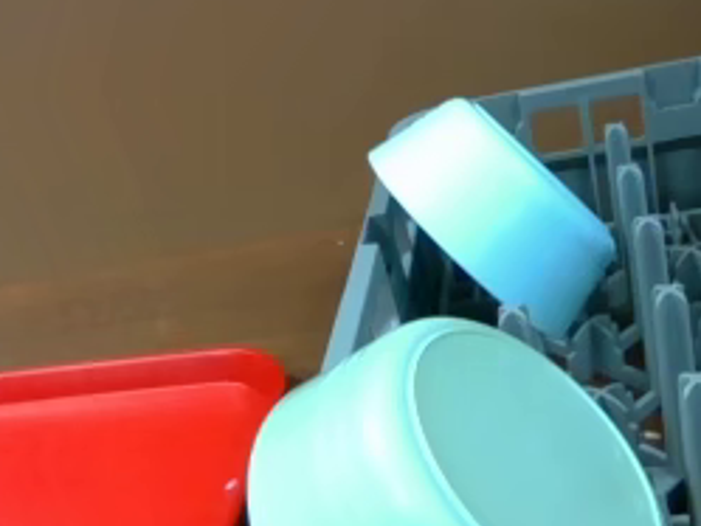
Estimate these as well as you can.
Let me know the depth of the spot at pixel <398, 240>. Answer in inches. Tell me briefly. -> About 15.6 inches from the camera.
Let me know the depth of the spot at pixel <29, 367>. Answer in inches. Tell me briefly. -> About 22.6 inches from the camera.
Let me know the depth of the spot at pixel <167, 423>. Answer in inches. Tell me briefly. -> About 18.7 inches from the camera.
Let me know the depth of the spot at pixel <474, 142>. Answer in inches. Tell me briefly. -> About 14.4 inches from the camera.
